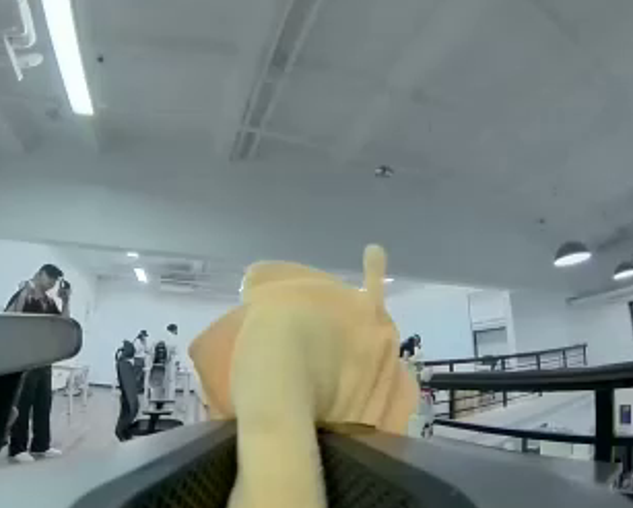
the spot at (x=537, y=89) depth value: 2.81 meters
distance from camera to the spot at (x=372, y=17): 2.22 meters
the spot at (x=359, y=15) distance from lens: 2.20 meters
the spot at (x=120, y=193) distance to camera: 3.08 meters
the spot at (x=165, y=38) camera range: 2.10 meters
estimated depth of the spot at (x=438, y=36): 2.37 meters
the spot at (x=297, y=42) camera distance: 2.20 meters
